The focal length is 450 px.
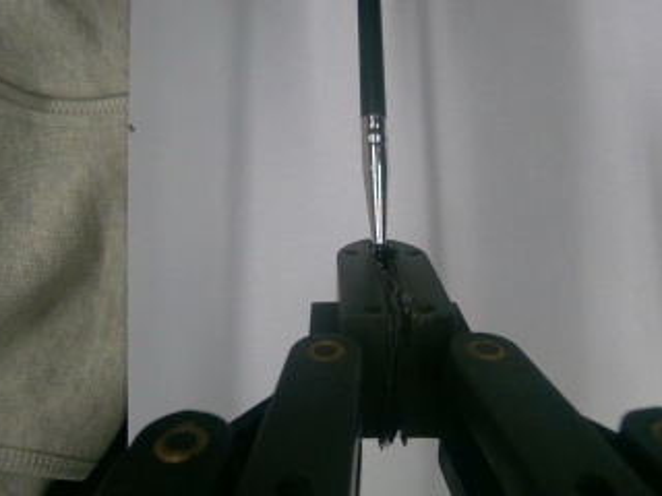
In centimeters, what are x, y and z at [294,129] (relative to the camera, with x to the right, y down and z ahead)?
(-1.7, -5.7, 21.7)

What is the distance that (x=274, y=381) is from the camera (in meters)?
0.211

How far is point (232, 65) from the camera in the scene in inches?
8.61

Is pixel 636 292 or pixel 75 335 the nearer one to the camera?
pixel 636 292

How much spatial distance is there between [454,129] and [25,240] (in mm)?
213

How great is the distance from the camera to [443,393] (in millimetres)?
75

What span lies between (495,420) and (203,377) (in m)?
0.180

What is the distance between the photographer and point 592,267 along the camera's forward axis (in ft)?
0.698

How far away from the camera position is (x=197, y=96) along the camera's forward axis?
0.716 ft

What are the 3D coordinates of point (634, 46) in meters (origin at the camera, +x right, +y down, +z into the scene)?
(0.150, -0.100, 0.218)

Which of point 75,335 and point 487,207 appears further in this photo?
point 75,335

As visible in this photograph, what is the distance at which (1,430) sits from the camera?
0.695 ft

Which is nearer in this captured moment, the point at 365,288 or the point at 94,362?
the point at 365,288

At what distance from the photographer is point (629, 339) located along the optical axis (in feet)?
0.692

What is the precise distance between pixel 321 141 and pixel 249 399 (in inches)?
5.01

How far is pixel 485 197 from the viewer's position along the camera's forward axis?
215mm

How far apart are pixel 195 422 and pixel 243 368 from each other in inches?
6.28
